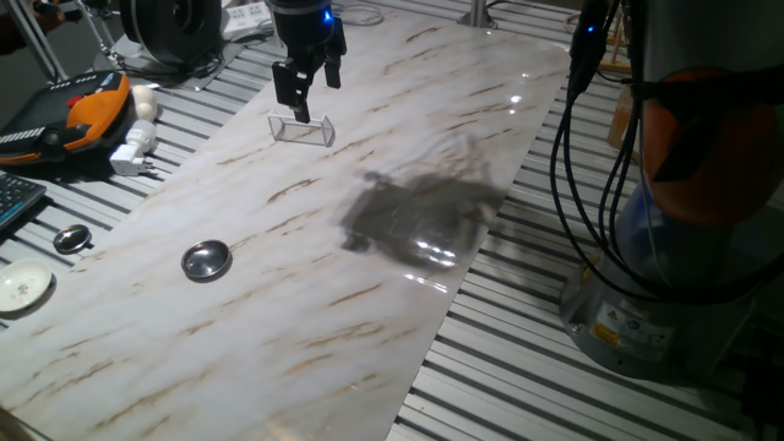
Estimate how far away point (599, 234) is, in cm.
73.0
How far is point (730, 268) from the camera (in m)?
0.662
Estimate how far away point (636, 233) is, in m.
0.680
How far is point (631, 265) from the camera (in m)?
0.677
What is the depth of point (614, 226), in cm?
70.5
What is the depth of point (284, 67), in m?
0.727
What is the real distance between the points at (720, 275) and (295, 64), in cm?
58.6
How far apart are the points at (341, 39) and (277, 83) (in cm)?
13.4
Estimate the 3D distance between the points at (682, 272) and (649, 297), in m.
0.048
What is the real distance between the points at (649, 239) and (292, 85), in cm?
48.7
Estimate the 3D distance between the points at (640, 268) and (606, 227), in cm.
7.1
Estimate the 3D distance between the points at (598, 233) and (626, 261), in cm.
6.4
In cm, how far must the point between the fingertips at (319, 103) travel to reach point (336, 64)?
6.3
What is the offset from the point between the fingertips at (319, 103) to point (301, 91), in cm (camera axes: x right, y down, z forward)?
-1.4, -0.2, -7.2
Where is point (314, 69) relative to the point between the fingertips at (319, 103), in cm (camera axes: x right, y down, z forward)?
0.3, -3.2, -7.3
